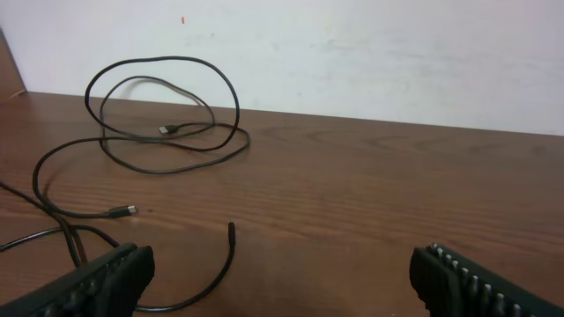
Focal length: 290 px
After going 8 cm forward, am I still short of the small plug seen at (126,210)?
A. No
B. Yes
B
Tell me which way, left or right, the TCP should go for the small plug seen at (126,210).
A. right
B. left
B
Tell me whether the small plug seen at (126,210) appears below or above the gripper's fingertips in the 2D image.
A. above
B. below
A
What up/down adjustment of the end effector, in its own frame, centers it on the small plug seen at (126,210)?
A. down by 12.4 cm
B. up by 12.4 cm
A
